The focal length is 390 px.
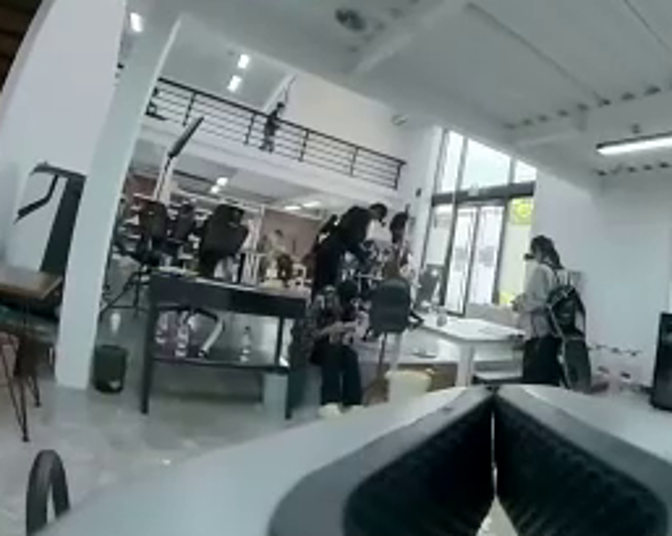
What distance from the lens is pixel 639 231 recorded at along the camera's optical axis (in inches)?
154.85

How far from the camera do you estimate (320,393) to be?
10.219 ft

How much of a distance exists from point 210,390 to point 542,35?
354.3 centimetres

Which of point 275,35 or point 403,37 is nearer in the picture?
point 403,37

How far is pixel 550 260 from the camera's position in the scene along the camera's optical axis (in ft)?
8.710

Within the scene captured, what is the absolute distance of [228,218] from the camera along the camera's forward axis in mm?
3809

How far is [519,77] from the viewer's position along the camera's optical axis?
8.966 feet

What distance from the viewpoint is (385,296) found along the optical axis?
125.72 inches

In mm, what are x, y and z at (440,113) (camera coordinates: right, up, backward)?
(936, 1471, -3499)

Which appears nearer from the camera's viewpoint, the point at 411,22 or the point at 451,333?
the point at 411,22

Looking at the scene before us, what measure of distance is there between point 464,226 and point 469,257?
430 mm

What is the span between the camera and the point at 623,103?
2.489 metres

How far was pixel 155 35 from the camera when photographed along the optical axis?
262.4 centimetres

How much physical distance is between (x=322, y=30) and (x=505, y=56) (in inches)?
59.09

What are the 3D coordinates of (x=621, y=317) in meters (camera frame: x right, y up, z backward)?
(3.448, -0.771, -4.096)

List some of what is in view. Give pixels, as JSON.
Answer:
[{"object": "spout", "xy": [48, 495]}]

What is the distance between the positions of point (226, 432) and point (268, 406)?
465mm

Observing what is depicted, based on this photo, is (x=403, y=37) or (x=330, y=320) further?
(x=330, y=320)
